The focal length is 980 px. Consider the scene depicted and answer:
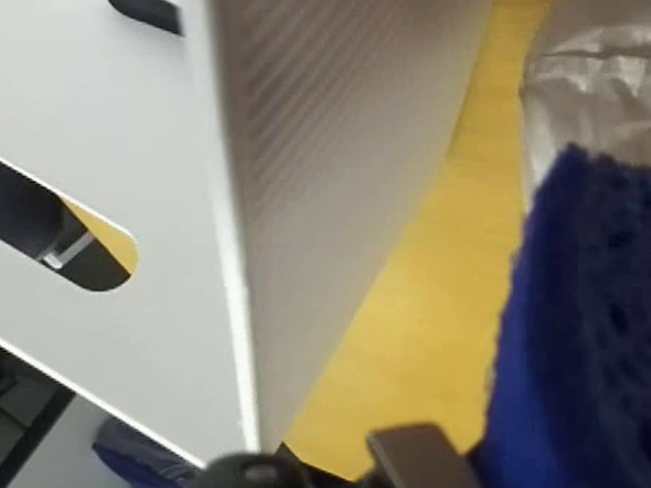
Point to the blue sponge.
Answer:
(606,392)

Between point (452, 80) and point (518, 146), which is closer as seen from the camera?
point (452, 80)

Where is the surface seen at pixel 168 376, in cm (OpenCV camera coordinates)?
(-6.1, 5.2, 38.4)

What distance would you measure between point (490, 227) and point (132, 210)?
0.521ft

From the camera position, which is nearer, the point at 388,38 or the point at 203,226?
the point at 388,38

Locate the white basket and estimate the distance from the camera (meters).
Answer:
(338, 83), 0.196 meters

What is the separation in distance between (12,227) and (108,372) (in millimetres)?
570

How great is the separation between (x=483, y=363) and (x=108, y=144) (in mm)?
262

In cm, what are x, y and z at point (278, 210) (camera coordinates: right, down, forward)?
(-0.9, -0.7, 19.7)

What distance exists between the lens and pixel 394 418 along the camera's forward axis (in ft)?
2.470

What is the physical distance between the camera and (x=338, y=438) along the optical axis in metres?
0.894

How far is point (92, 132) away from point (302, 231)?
0.777ft

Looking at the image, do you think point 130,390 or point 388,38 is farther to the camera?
point 130,390

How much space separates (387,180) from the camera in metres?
0.296

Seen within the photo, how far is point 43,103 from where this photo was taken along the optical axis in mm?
442

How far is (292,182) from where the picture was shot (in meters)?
0.198

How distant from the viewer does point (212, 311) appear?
0.398 meters

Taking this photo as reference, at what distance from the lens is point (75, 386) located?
0.382 meters

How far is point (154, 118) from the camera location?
43.9cm
